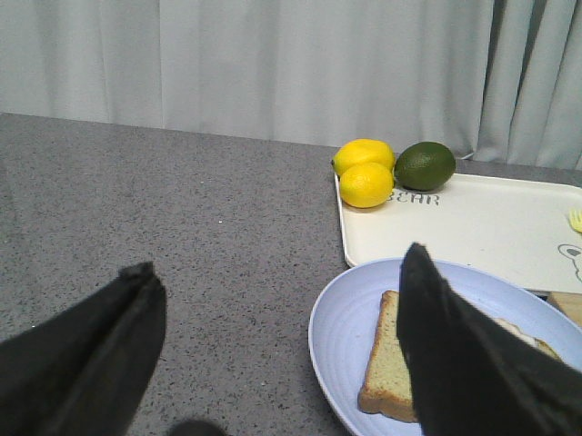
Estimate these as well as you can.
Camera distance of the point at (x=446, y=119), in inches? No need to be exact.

Somewhere near 29 inches.

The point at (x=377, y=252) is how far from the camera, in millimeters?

It's about 488 millimeters away.

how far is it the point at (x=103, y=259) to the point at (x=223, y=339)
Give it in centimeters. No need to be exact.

roughly 16 centimeters

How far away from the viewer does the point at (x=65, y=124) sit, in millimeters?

The camera is 734 millimeters from the point at (x=65, y=124).

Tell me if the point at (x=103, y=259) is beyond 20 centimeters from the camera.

Yes.

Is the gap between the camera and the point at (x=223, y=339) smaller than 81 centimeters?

Yes.

